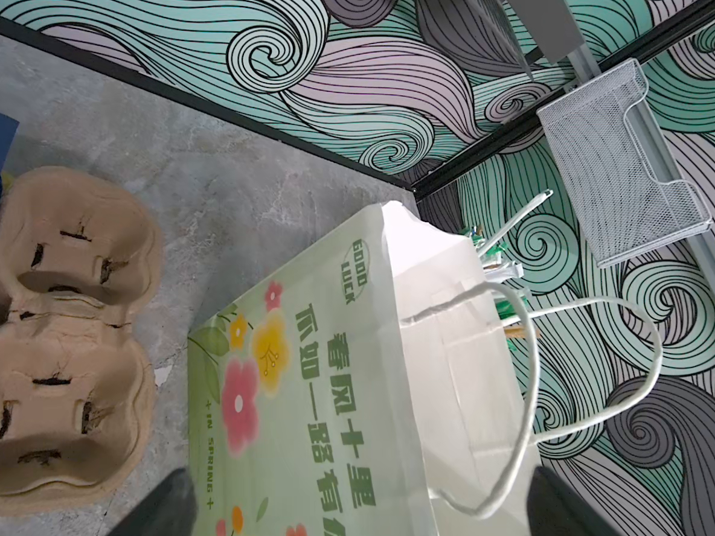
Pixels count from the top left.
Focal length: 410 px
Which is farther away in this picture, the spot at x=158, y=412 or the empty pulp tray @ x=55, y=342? spot at x=158, y=412
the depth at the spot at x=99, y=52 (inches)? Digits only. 18.2
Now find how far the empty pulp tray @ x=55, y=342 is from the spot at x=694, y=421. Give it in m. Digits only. 0.804
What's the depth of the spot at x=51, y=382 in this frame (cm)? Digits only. 29.5
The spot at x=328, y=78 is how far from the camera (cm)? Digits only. 59.5
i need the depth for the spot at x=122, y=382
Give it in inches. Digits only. 11.8
